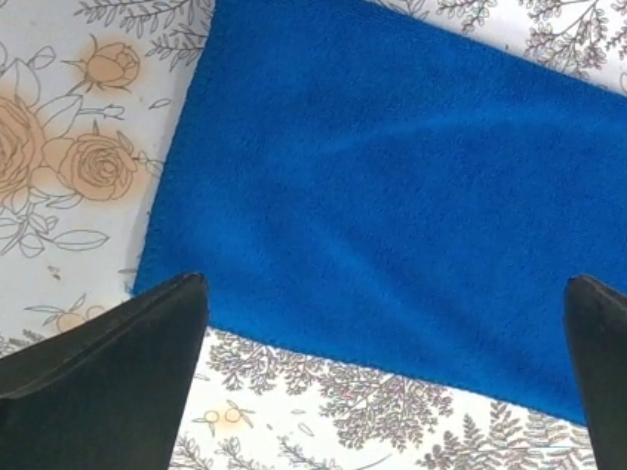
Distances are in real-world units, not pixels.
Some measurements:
| distance pixel (168, 68) to pixel (581, 28) | 16.7cm |
| pixel (506, 27) depth value | 24.7cm |
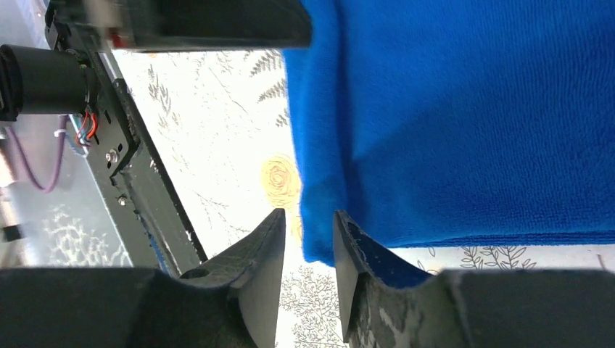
| distance pixel (52, 128) to pixel (137, 212) | 22.0cm |
| pixel (137, 212) depth value | 32.7cm |
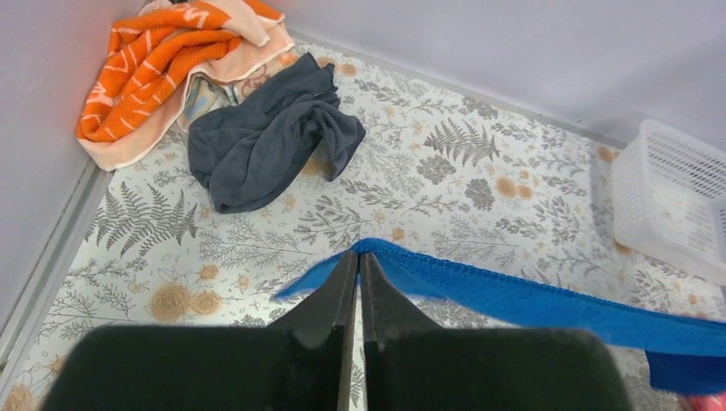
| distance pixel (675, 123) to pixel (602, 239) | 31.6cm |
| pixel (121, 208) depth value | 46.7cm |
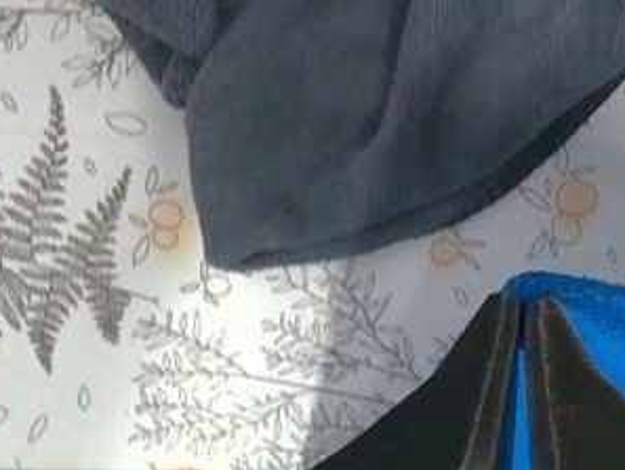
| distance pixel (7, 409) to pixel (15, 24) | 10.6cm |
| pixel (264, 76) depth value | 22.6cm |
